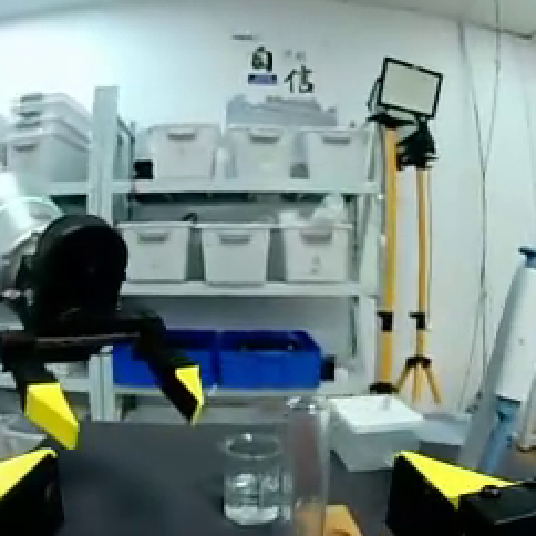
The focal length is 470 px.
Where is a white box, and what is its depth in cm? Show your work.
Location: (235, 246)
Edges: (202, 254), (266, 254)
Span in pixels = 266 - 202 = 64 px
Real span ~ 24.9 cm
Depth = focal length * real span / span in pixels = 470 * 24.9 / 64 = 182.9 cm
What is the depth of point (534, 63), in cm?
239.2
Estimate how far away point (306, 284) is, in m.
1.844
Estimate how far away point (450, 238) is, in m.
2.422
